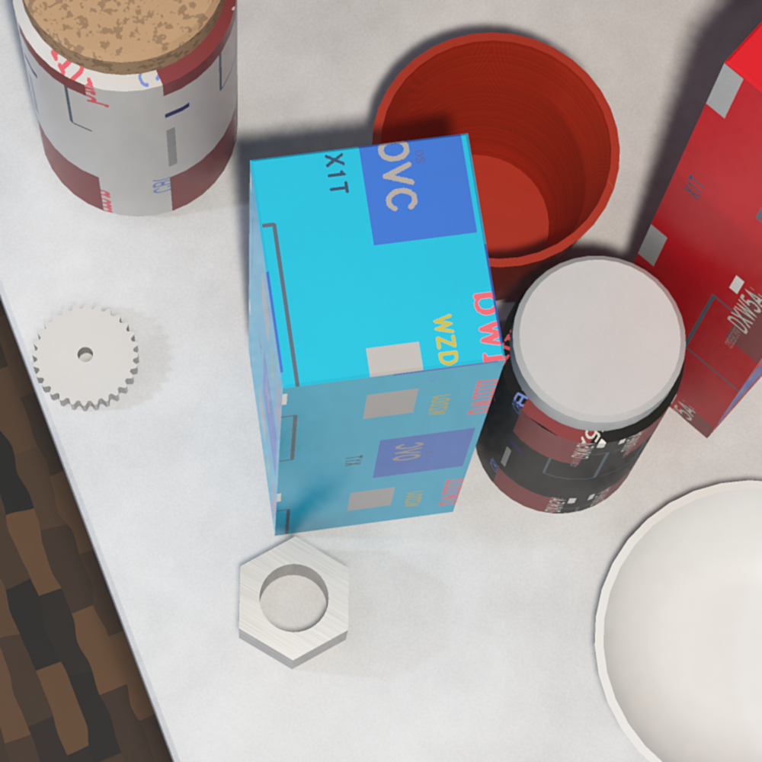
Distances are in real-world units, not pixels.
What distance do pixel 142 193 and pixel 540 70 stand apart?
5.96 inches

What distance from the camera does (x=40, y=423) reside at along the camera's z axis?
181.0cm

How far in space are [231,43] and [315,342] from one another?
0.164 metres

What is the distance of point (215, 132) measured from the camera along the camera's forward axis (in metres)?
0.968

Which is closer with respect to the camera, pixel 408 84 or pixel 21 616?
pixel 408 84

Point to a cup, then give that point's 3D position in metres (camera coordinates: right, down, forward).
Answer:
(514, 142), at (0.050, -0.089, 1.012)

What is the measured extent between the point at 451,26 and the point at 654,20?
7.9 cm

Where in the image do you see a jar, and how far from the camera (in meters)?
[581, 383], 0.873 meters

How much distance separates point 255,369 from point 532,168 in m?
0.137

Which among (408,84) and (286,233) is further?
(408,84)

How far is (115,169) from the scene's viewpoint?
963 mm

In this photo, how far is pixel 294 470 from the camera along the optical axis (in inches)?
35.14

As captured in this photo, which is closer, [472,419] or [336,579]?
[472,419]

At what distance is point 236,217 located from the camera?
1.020 m

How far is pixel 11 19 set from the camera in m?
1.037

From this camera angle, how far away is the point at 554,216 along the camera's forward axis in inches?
39.93

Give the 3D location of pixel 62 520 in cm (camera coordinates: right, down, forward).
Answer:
(-21.0, 9.2, 179.4)

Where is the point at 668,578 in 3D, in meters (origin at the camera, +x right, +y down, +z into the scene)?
(0.104, 0.071, 0.984)

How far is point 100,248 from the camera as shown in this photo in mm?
1015
